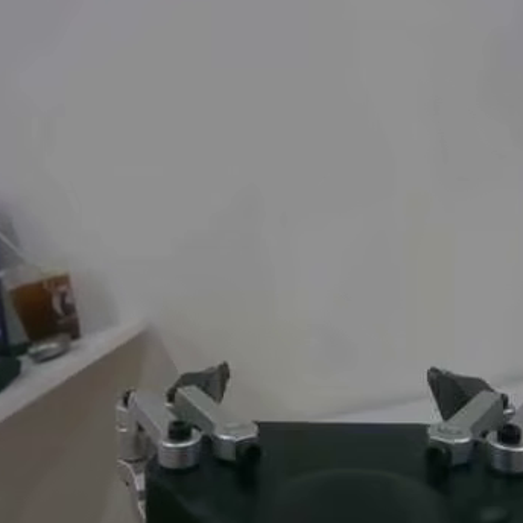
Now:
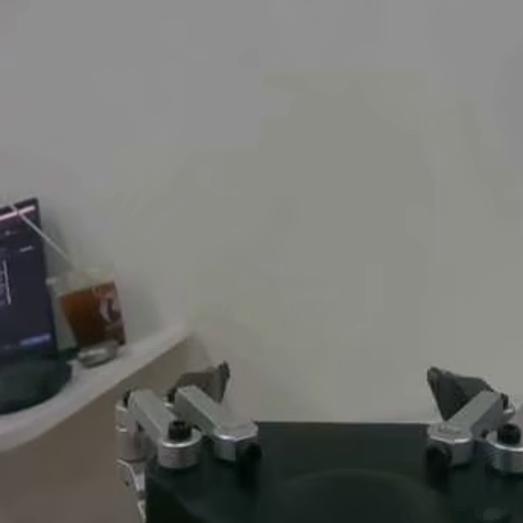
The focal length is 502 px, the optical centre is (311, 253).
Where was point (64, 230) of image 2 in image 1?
[15, 221]
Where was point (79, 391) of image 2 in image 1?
[28, 386]
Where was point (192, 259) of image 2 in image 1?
[148, 251]
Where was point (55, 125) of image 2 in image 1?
[4, 112]
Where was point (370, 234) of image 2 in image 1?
[327, 226]
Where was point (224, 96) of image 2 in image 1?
[180, 85]
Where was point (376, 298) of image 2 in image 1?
[334, 290]
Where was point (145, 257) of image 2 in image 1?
[100, 249]
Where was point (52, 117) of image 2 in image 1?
[1, 104]
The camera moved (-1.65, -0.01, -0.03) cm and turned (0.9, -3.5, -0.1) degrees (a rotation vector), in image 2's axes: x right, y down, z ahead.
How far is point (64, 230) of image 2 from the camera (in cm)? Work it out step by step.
Same point in image 1: (15, 221)
Lens distortion: small
Without the rotation = (15, 221) rotated by (-0.9, 3.5, 0.1) degrees = (55, 229)
Disparity in x = 55 - 64 = -9 px, too small to triangulate
Estimated depth ≈ 82.1 cm
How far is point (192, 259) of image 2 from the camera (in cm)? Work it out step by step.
Same point in image 1: (148, 251)
Lens distortion: small
Without the rotation = (148, 251) rotated by (-0.9, 3.5, 0.1) degrees = (181, 259)
Disparity in x = 181 - 192 = -11 px
Pixels from centre = 181 - 311 = -130 px
Depth = (focal length · move right - pixels from centre · move ahead) / disparity = (502 · (-1.65) - (-130) · (-0.03)) / (-11) = (-828.3 - 3.9) / (-11) = -832.2 / (-11) = 75.7 cm
